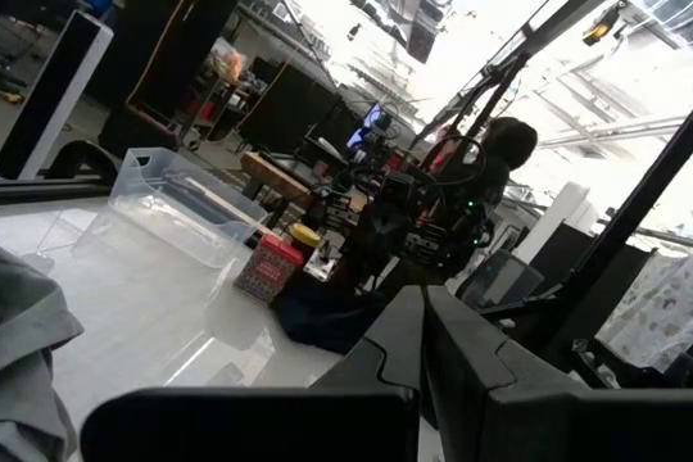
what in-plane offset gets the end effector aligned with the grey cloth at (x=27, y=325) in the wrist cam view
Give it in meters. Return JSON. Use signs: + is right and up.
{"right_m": -0.205, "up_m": -0.066}
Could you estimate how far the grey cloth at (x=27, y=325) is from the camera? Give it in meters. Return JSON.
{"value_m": 0.222}
